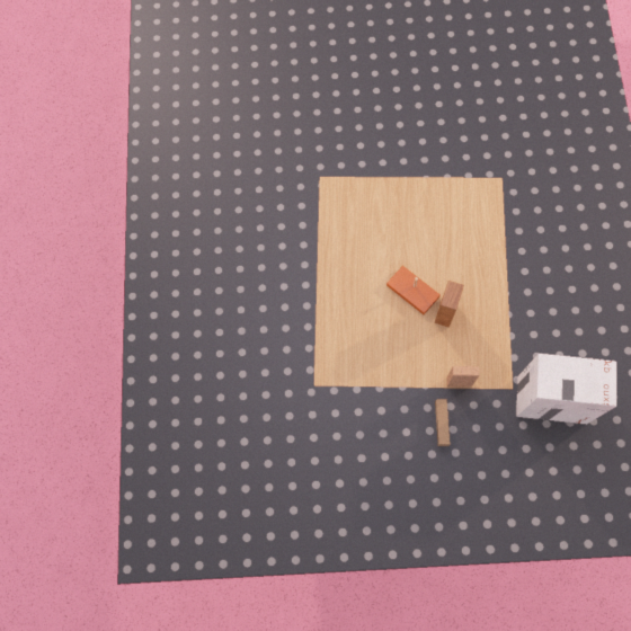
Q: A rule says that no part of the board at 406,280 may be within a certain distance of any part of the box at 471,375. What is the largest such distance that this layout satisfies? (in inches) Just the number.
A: 4
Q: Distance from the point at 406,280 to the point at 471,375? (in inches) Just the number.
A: 7
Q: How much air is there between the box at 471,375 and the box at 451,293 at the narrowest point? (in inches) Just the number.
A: 3
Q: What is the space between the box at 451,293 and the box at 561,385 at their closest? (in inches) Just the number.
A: 5
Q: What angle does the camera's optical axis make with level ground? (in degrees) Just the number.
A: 72
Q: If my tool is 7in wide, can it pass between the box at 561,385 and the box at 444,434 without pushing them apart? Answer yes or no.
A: no
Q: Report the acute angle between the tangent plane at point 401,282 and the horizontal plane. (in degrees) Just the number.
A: 0
